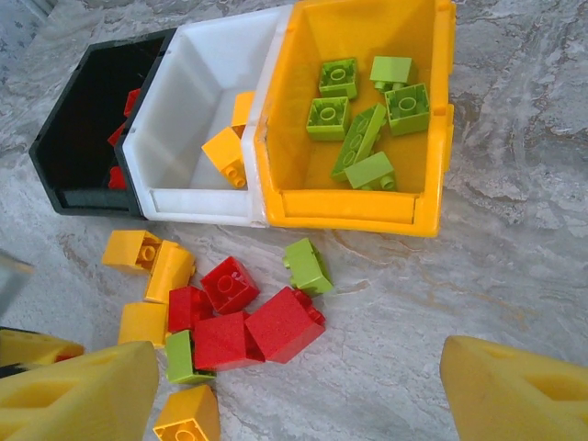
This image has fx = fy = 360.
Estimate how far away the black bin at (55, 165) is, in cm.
37.4
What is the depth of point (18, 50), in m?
0.671
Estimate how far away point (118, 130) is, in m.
0.380
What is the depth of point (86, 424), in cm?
6.5
